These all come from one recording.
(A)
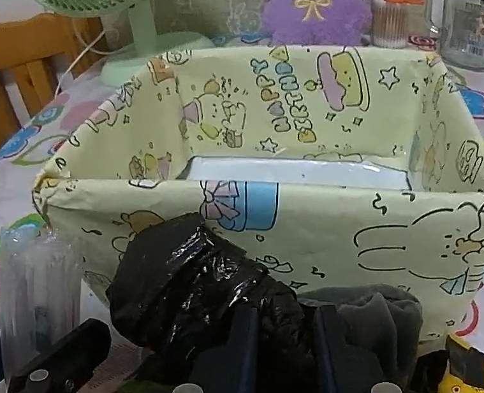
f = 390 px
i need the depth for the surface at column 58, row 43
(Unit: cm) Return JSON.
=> {"estimate_cm": 63}
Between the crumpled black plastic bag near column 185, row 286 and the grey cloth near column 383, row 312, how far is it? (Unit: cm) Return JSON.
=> {"estimate_cm": 7}
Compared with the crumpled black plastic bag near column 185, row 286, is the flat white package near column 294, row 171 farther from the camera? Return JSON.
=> {"estimate": true}
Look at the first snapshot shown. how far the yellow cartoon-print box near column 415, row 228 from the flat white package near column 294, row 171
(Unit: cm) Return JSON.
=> {"estimate_cm": 16}
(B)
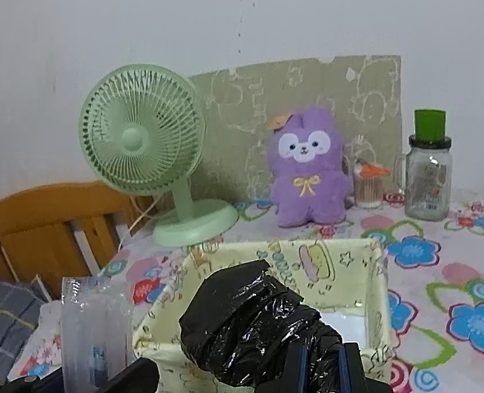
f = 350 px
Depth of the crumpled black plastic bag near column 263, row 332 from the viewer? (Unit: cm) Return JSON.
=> {"estimate_cm": 12}
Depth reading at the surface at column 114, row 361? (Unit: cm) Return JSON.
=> {"estimate_cm": 13}
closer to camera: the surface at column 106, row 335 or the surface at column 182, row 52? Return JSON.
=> {"estimate": "surface at column 106, row 335"}
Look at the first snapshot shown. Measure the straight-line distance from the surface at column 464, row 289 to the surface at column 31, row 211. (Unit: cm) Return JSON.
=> {"estimate_cm": 33}
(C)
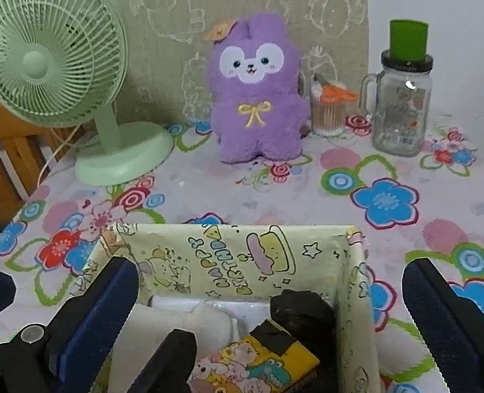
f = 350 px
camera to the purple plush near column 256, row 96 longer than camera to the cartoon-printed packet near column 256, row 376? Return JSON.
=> {"estimate": true}
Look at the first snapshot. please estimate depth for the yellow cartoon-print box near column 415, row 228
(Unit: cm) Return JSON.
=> {"estimate_cm": 12}
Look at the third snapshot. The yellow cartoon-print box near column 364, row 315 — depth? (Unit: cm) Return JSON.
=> {"estimate_cm": 18}
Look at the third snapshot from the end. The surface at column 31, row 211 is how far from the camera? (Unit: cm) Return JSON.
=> {"estimate_cm": 31}
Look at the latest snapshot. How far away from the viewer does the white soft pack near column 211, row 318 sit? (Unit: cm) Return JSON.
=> {"estimate_cm": 23}
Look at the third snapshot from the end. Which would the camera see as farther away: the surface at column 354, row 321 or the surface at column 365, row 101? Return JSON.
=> {"estimate": "surface at column 365, row 101"}
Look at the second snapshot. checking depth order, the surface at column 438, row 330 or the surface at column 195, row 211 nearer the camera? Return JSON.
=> {"estimate": "surface at column 438, row 330"}
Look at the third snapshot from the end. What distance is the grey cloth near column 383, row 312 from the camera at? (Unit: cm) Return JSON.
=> {"estimate_cm": 12}
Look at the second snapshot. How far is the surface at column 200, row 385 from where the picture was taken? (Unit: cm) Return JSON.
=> {"estimate_cm": 24}
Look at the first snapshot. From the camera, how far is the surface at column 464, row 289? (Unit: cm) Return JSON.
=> {"estimate_cm": 14}
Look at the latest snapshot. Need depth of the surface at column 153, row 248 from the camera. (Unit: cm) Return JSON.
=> {"estimate_cm": 27}
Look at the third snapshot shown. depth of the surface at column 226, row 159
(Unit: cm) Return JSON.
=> {"estimate_cm": 49}
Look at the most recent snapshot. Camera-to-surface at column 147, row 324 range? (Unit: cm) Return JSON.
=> {"estimate_cm": 22}
